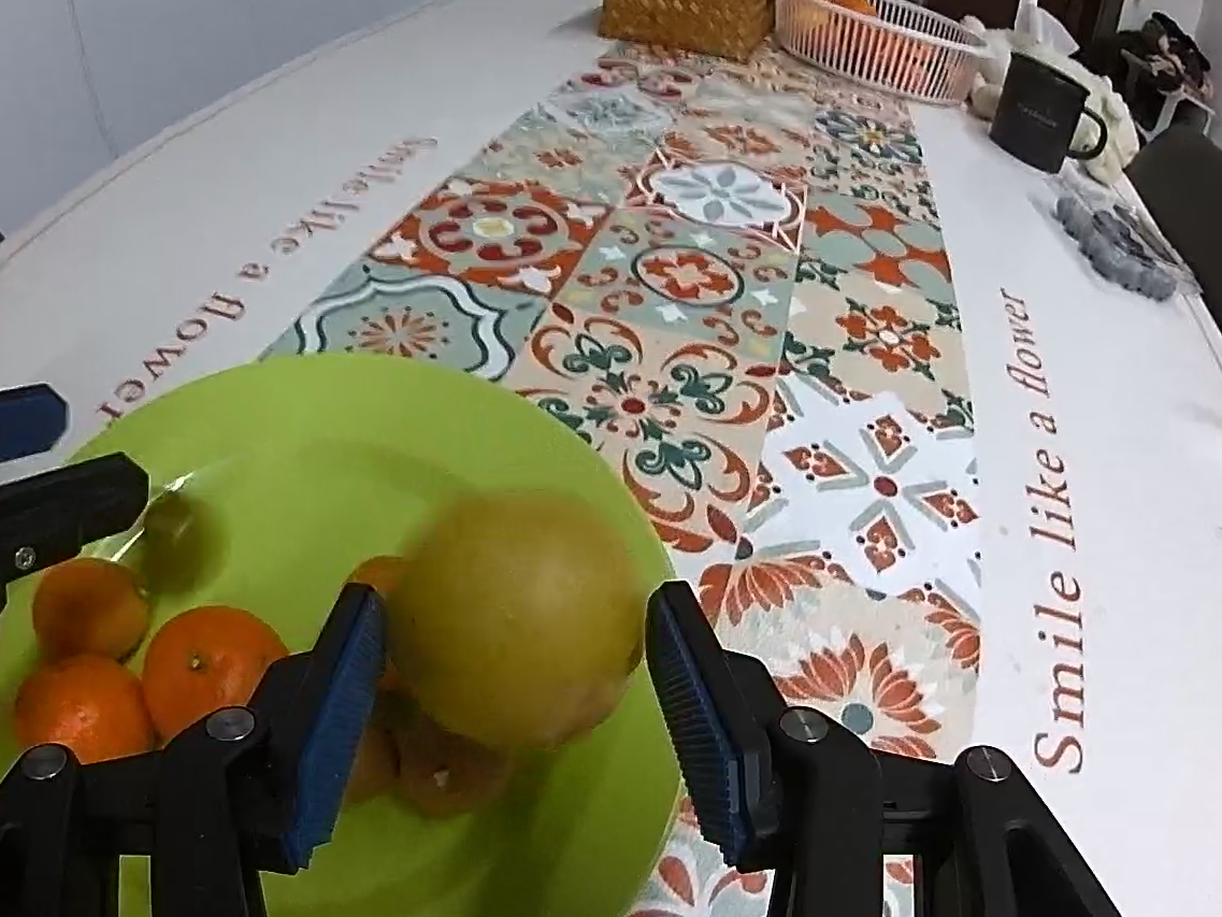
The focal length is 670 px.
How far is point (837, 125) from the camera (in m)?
0.446
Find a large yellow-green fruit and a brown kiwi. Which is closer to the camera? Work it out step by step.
Large yellow-green fruit: pixel (515, 613), depth ≈ 10.6 cm
Brown kiwi: pixel (449, 773), depth ≈ 13.0 cm
Comparison: 10.6 < 13.0
Closer to the camera: large yellow-green fruit
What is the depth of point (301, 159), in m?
0.396
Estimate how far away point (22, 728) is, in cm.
12.1
